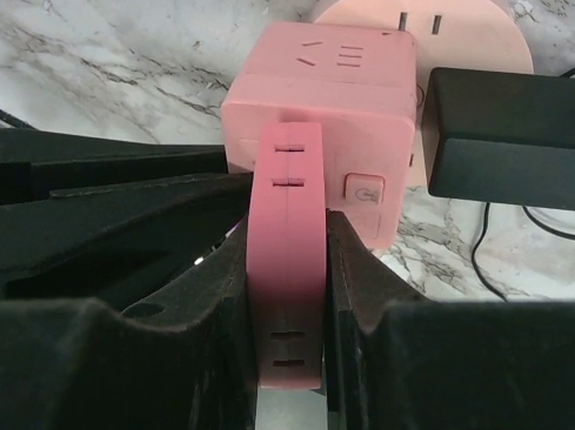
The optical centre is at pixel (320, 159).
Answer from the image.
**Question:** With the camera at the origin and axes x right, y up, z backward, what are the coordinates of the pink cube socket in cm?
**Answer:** 0.3, 1.6, -13.7

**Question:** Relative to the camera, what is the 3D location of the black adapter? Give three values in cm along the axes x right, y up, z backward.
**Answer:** 7.3, 0.7, -15.1

